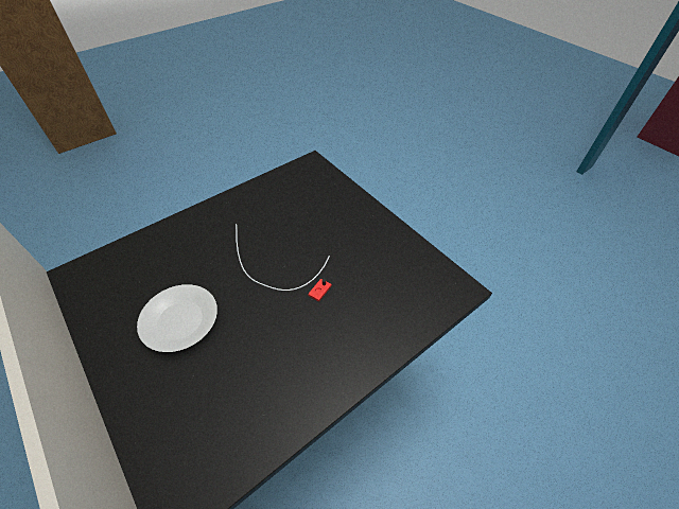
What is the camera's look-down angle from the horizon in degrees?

51

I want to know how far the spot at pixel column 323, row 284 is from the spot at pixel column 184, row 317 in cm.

38

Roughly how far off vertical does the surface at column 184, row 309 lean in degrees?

90

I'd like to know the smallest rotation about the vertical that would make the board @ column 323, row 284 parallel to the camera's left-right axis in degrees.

57

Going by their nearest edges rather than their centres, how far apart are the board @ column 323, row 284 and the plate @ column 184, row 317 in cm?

24

